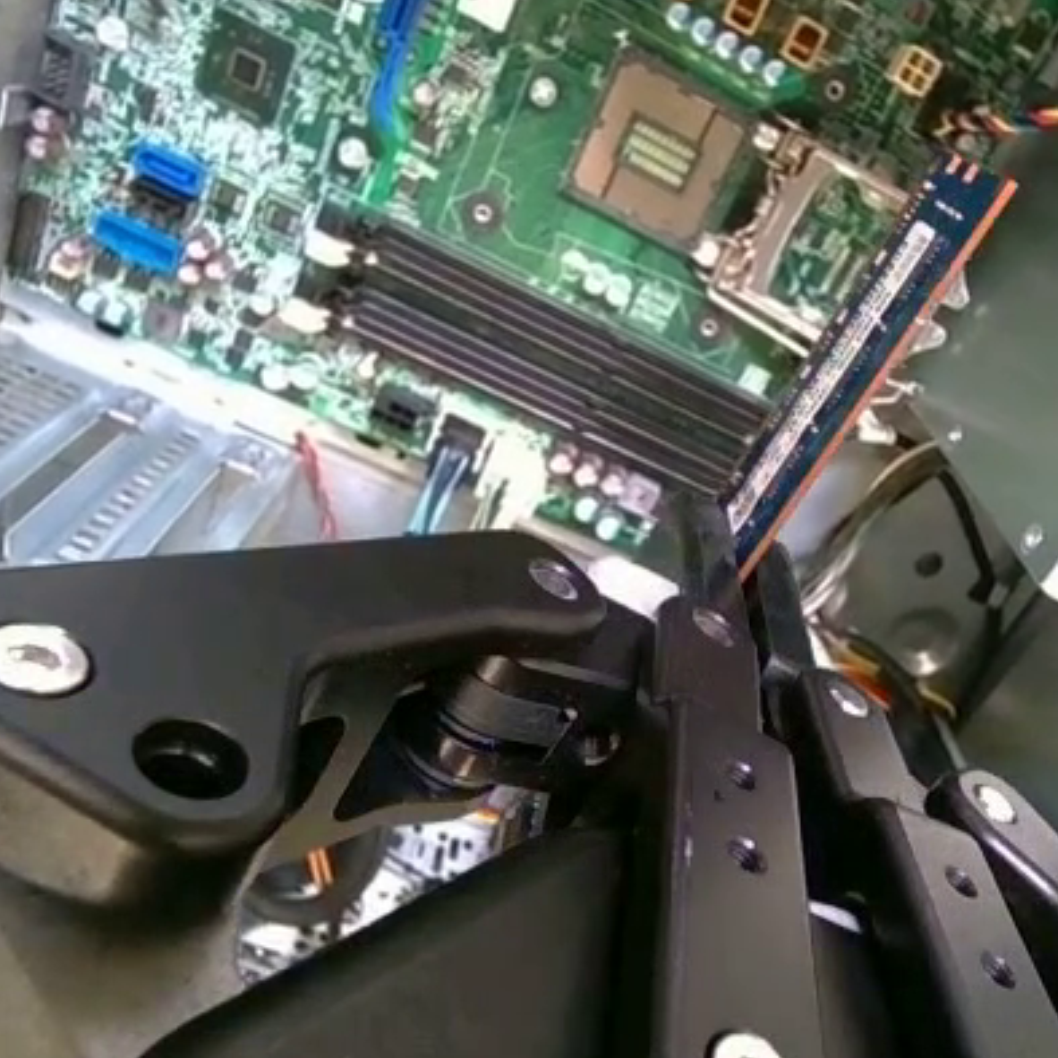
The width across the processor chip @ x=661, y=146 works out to 0.040 m.
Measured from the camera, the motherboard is 0.309 m away.
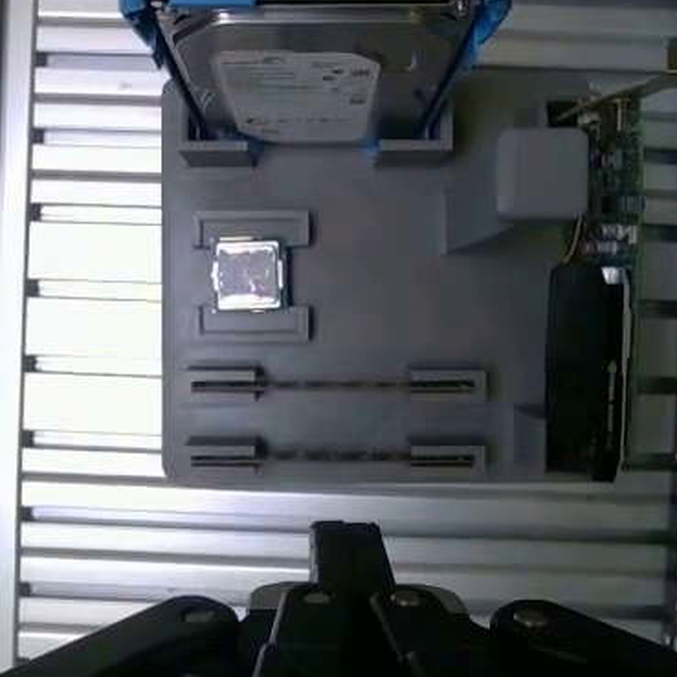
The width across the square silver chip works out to 0.035 m.
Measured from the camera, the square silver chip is 0.354 m away.
